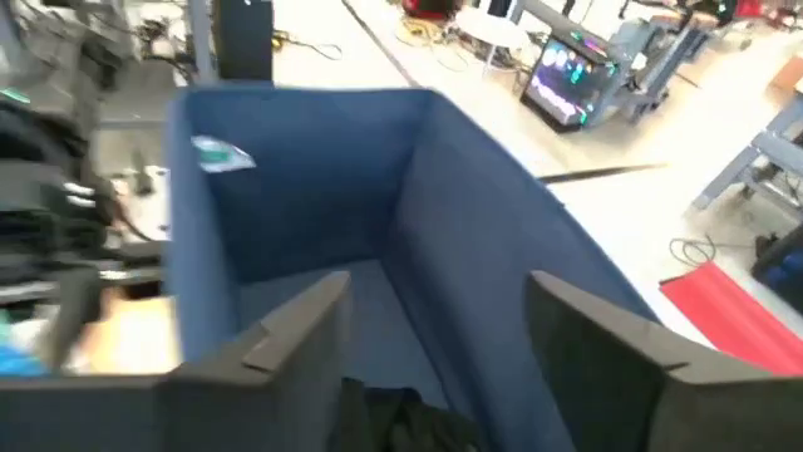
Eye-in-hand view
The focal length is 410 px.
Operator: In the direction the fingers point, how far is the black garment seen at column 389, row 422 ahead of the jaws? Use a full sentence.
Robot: The black garment seen at column 389, row 422 lies ahead of the gripper tips, along the gripper axis, by 0.214 metres.
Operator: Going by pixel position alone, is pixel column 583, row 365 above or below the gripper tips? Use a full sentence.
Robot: Pixel column 583, row 365 appears below the gripper tips in the picture.
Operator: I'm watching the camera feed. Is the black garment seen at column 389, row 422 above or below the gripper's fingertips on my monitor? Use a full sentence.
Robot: In the picture, the black garment seen at column 389, row 422 is below the gripper's fingertips.
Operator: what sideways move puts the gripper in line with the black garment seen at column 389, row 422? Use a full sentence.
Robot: The left/right gap between the gripper fingers and the black garment seen at column 389, row 422 measures 0.023 metres to the left.
